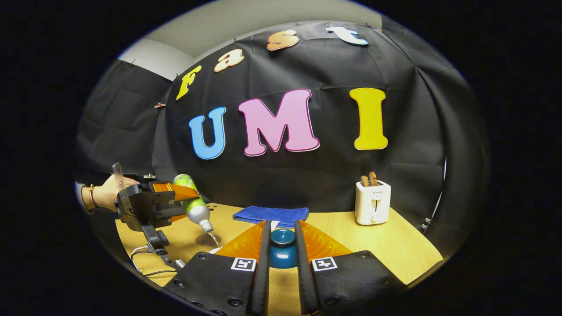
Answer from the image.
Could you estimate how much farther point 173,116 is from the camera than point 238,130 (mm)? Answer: Around 224 millimetres, I think.
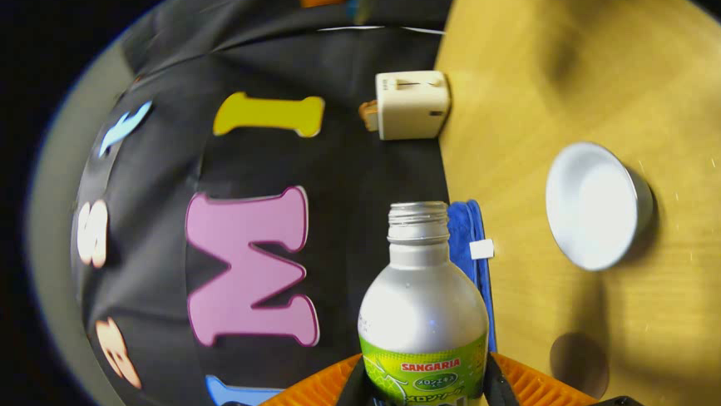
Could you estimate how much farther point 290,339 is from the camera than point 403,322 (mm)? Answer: Around 343 millimetres, I think.
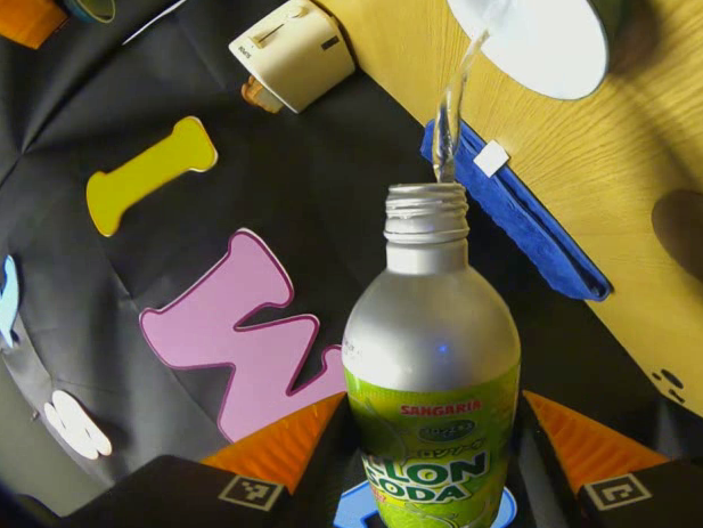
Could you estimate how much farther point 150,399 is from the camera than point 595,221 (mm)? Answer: Around 309 millimetres, I think.
